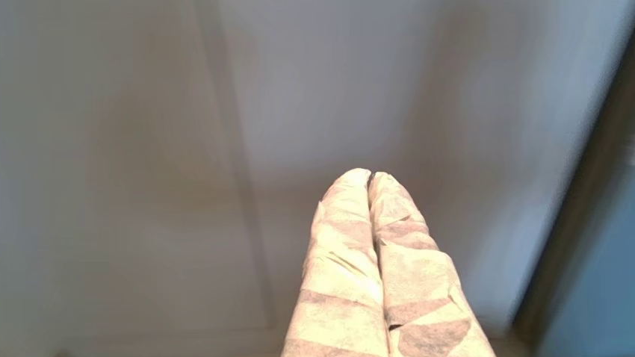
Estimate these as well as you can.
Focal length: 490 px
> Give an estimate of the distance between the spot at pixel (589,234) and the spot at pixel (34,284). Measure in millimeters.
They're about 970 millimeters apart.
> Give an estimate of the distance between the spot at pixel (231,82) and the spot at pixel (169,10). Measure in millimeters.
They're about 112 millimeters apart.
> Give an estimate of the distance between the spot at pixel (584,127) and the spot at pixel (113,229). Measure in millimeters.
They're about 756 millimeters apart.
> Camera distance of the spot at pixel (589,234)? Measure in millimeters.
Close to 810 millimeters.
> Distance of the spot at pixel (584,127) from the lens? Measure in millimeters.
Looks like 740 millimeters.
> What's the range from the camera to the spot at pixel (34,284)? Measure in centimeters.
Looks like 87.9 centimeters.
